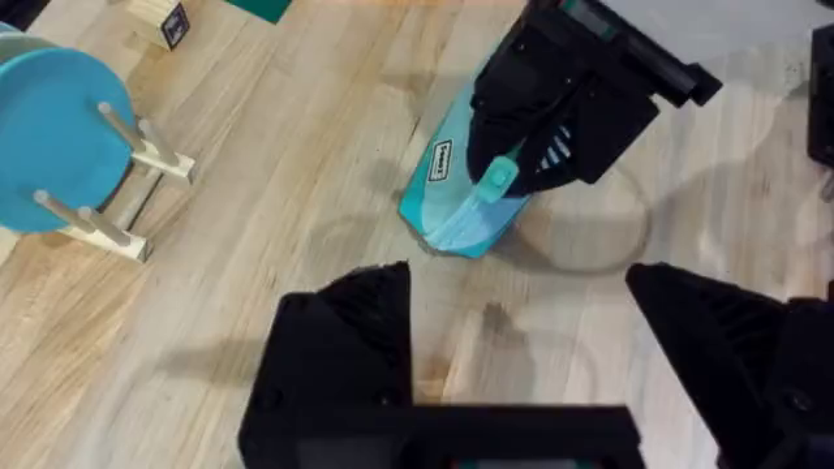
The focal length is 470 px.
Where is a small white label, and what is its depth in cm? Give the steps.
Pixel: (441, 155)
Endpoints: (437, 180), (445, 140)
Size in pixels = sqrt((445 - 437)**2 + (180 - 140)**2) = 41 px
Physical size ~ 3.2 cm
Distance from the camera = focal length * physical size / size in pixels = 470 * 3.2 / 41 = 36.7 cm
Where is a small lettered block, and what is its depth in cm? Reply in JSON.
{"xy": [158, 24], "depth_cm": 36.6}
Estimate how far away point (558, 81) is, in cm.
24.4
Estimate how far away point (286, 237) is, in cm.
36.3
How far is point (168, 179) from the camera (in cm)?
36.1
